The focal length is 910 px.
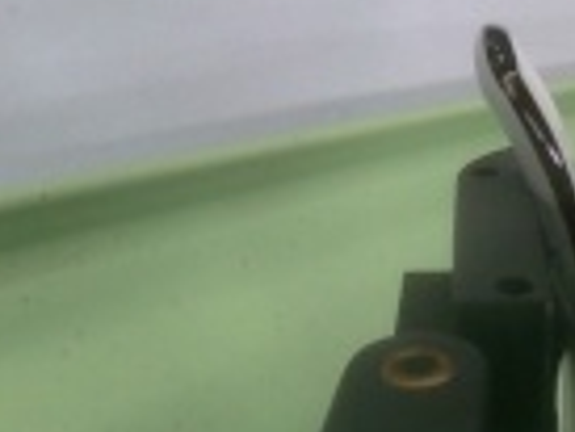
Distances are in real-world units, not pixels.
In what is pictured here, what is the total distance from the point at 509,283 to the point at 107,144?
90 millimetres

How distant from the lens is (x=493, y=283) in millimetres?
78

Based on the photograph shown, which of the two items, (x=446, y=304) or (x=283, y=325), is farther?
(x=283, y=325)

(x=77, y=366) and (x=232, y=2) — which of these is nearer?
(x=77, y=366)

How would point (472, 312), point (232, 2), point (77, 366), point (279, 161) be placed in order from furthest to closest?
point (232, 2) → point (279, 161) → point (77, 366) → point (472, 312)

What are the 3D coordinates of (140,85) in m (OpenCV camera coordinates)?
(-0.024, -0.022, 0.161)

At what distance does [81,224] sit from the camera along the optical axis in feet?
0.447

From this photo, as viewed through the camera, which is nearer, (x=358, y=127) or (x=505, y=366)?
(x=505, y=366)

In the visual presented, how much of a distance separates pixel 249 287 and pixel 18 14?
0.186 ft

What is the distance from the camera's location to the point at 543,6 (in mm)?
243

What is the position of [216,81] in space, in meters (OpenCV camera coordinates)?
(-0.012, -0.024, 0.170)

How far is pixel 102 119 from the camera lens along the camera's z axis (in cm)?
15.5

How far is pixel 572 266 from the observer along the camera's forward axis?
8.7cm

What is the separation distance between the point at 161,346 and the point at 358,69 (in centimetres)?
8.0

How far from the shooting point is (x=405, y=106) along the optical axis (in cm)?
19.5

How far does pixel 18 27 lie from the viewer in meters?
0.154

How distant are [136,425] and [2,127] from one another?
0.049 metres

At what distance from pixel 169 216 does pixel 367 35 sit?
0.241ft

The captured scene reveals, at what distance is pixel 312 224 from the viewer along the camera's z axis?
16.1cm

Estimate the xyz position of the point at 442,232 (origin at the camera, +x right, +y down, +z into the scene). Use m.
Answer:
(0.031, 0.003, 0.177)

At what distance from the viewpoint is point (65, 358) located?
0.131 meters

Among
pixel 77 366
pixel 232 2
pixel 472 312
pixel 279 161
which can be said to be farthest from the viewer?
pixel 232 2

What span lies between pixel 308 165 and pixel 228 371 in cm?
3.9
